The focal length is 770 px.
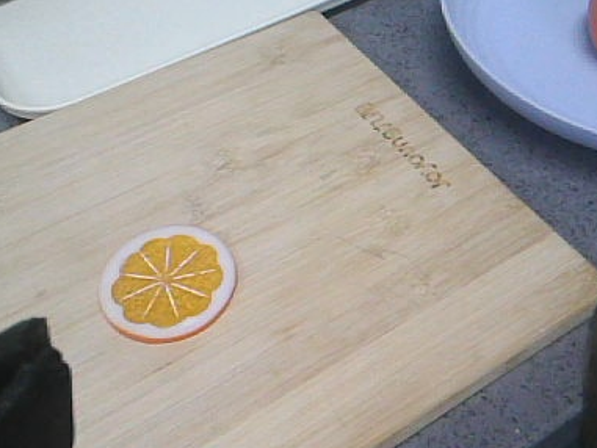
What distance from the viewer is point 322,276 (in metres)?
0.33

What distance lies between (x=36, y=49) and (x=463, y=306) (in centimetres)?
29.5

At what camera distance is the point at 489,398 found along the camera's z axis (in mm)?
306

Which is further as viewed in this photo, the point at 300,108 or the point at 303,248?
the point at 300,108

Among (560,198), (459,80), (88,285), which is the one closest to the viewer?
(88,285)

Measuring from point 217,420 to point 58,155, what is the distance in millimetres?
165

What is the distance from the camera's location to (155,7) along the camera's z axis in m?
0.48

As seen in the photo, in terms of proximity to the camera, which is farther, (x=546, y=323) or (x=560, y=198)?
(x=560, y=198)

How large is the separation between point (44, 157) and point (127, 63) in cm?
8.9

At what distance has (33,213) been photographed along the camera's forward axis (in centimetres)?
36.2

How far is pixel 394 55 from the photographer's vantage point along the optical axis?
44.6cm

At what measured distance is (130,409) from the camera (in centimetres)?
29.9

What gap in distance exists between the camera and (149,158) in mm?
381

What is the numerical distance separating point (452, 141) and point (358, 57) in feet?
0.26

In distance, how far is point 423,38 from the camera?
1.497ft

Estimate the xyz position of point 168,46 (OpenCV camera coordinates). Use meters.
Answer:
(-0.076, -0.104, 0.455)

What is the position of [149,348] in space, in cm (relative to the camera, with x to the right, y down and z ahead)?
(-6.0, 5.0, 31.4)

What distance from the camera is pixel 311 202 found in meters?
0.36

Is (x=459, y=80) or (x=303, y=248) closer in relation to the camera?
(x=303, y=248)

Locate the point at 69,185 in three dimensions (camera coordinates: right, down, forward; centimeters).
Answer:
(-10.8, -1.8, 37.3)

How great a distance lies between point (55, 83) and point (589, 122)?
292 mm

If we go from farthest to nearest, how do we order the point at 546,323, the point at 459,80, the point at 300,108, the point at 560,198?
the point at 459,80
the point at 300,108
the point at 560,198
the point at 546,323

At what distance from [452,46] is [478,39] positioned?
0.02 m
